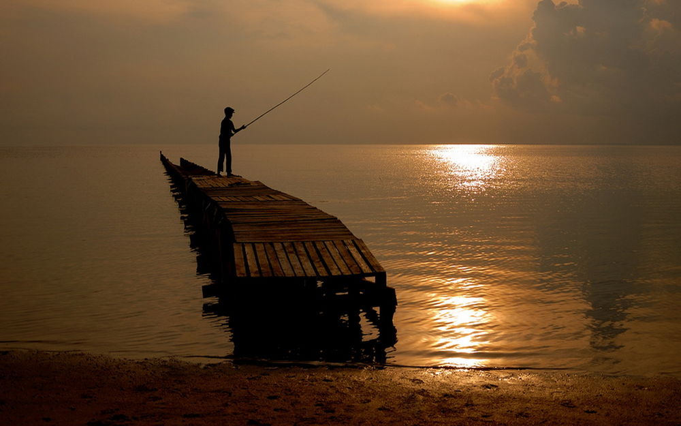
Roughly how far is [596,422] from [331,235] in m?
5.62

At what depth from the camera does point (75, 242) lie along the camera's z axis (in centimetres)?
1969

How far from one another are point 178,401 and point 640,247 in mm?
17682

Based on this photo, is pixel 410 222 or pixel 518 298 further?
pixel 410 222

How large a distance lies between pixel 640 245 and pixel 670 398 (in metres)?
15.2

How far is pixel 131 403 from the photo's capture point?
6.12 metres

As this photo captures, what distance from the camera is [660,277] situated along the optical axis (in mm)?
15008

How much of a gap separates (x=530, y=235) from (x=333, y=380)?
17.1 metres

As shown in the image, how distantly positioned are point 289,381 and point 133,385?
1.65 meters

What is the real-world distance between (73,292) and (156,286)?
63.5 inches

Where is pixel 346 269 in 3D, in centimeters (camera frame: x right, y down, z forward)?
(9, 78, 879)

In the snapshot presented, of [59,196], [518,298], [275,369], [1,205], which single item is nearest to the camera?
[275,369]

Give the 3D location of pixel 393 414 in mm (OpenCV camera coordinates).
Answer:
(487, 1860, 5883)

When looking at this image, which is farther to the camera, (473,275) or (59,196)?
(59,196)

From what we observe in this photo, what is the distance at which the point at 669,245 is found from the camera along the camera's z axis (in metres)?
20.5

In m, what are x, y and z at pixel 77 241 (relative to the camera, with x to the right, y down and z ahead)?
(-8.20, 0.89, 19.86)

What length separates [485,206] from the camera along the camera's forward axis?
34.4m

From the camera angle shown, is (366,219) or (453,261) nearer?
(453,261)

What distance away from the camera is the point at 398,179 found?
2477 inches

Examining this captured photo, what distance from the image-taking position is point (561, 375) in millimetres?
7656

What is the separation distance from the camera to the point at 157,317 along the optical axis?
1059 cm

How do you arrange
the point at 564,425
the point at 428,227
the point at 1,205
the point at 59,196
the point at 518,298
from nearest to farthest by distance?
the point at 564,425 → the point at 518,298 → the point at 428,227 → the point at 1,205 → the point at 59,196

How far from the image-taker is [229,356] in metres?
8.36
